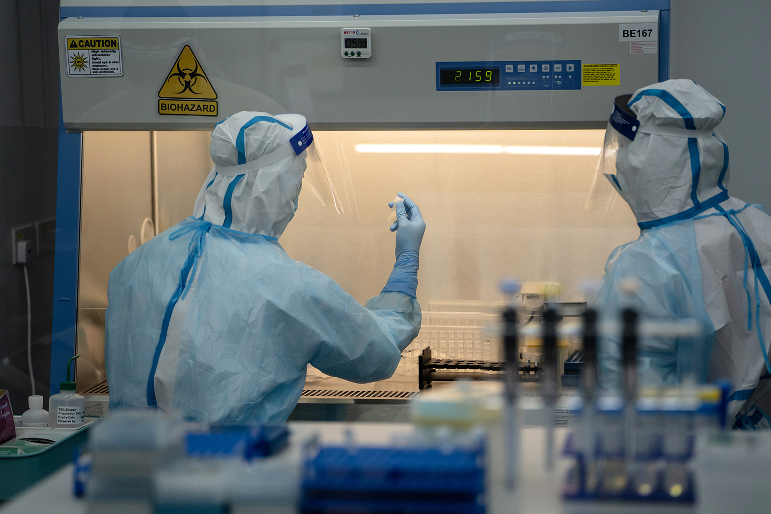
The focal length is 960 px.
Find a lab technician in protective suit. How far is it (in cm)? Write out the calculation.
Position in the image: (249, 292)
Edges: (112, 405), (404, 197)
Span in the image = sqrt((404 - 112)^2 + (405 - 197)^2) = 359 px
Physical span: about 79.3 cm
Depth = focal length * physical span / span in the image = 960 * 79.3 / 359 = 212.1 cm
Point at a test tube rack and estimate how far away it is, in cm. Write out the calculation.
Position in the image: (485, 369)
Edges: (418, 369), (580, 371)
Span in the image = sqrt((580 - 418)^2 + (371 - 369)^2) = 162 px
Physical span: about 42.1 cm
Depth = focal length * physical span / span in the image = 960 * 42.1 / 162 = 249.5 cm
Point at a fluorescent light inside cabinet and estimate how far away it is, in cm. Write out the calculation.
Position in the image: (482, 149)
Edges: (357, 146), (600, 149)
Span in the image = sqrt((600 - 357)^2 + (149 - 146)^2) = 243 px
Physical span: about 67.0 cm
Depth = focal length * physical span / span in the image = 960 * 67.0 / 243 = 264.7 cm
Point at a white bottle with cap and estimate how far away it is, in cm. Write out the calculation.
Position in the image: (66, 404)
Edges: (64, 427), (73, 357)
Span in the image = sqrt((73 - 64)^2 + (427 - 357)^2) = 71 px
Physical span: about 16.4 cm
Depth = focal length * physical span / span in the image = 960 * 16.4 / 71 = 221.7 cm
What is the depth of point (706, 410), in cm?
151.8
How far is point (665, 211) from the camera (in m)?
2.16
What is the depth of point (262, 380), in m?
2.08
